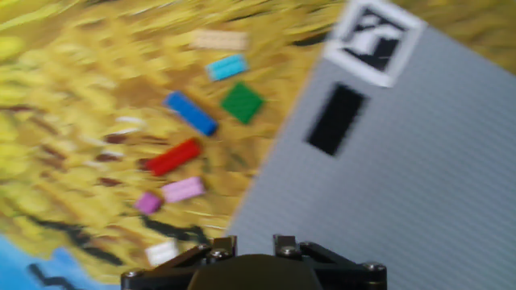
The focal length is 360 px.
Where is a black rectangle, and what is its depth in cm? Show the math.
Position in the image: (337, 115)
Edge pixels: (319, 148), (352, 90)
Apparent span = √((352 - 319)² + (148 - 90)²) = 67 px
Physical span ≈ 6.2 cm
Depth = focal length · physical span / apparent span = 360 · 6.2 / 67 = 33.3 cm
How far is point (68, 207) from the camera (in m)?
0.339
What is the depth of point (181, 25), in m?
0.336
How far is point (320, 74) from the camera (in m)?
0.338
